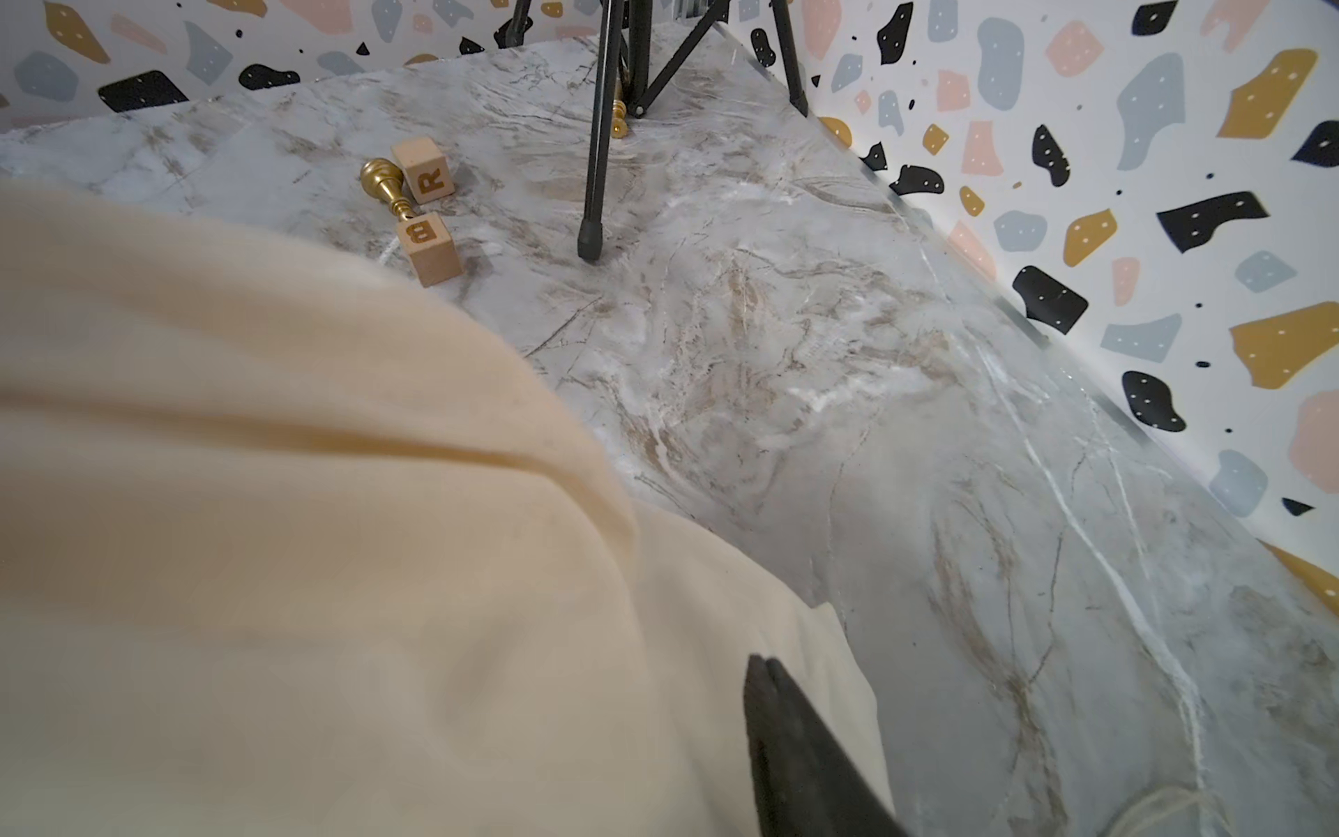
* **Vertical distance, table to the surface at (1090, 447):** 0 millimeters
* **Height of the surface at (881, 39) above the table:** 70 millimeters
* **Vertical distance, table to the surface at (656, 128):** 0 millimeters
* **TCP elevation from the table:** 150 millimeters
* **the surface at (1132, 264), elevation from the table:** 54 millimeters
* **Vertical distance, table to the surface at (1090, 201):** 68 millimeters
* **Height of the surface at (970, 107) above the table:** 70 millimeters
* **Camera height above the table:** 257 millimeters
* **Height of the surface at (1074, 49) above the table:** 125 millimeters
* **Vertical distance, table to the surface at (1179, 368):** 26 millimeters
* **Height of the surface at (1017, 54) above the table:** 108 millimeters
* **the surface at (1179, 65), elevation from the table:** 142 millimeters
